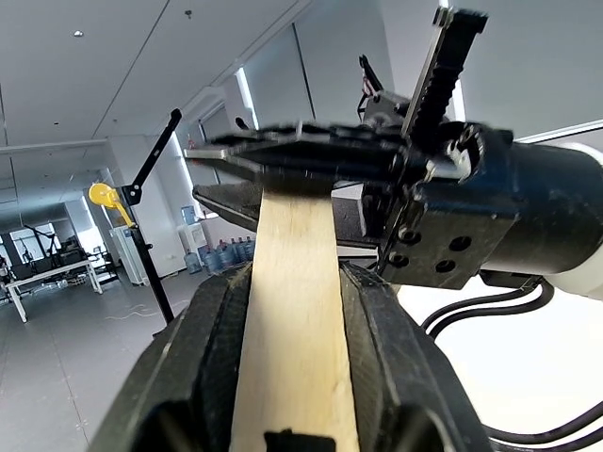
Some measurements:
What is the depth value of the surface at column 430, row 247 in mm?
100mm

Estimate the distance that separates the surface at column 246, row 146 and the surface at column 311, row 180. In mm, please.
28mm

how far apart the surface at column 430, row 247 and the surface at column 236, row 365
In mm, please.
74mm

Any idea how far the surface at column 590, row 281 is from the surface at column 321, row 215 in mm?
138mm

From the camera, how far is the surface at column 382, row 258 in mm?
111mm

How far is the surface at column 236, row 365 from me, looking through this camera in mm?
72mm

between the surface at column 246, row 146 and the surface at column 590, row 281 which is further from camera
The surface at column 590, row 281

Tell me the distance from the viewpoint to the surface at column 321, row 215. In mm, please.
101mm

